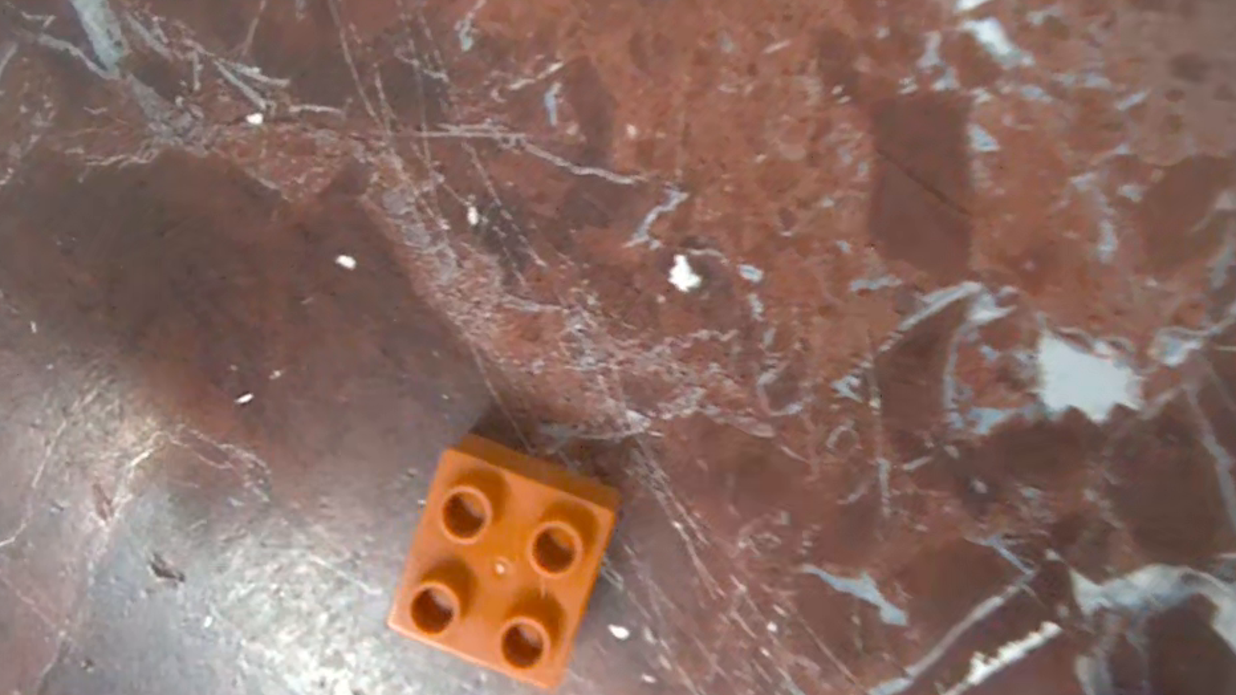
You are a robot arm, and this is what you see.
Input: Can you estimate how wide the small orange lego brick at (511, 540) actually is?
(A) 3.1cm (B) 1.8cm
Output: (A)
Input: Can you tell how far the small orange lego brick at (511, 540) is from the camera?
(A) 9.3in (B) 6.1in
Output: (B)
